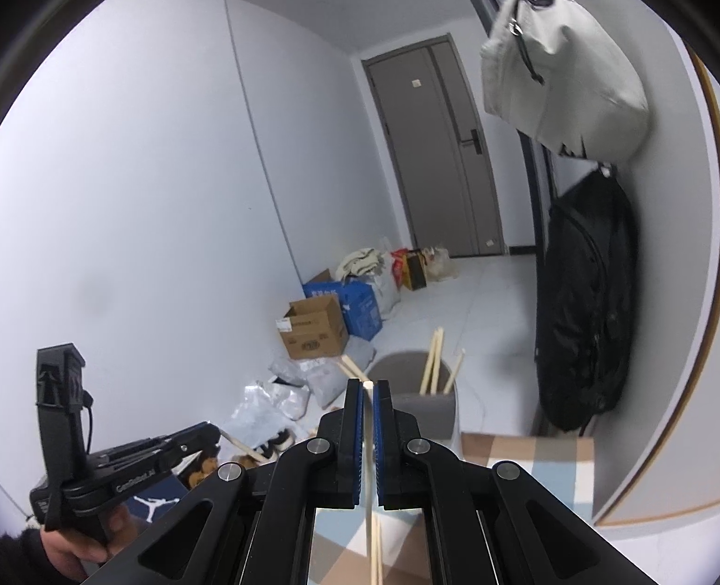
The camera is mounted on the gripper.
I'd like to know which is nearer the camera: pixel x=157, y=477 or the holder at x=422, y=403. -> pixel x=157, y=477
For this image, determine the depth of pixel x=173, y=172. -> ~882mm
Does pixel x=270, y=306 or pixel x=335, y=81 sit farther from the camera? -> pixel x=335, y=81
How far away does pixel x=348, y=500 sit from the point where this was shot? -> ~62mm
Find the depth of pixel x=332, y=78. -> ~1808mm
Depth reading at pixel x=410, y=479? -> ~67mm
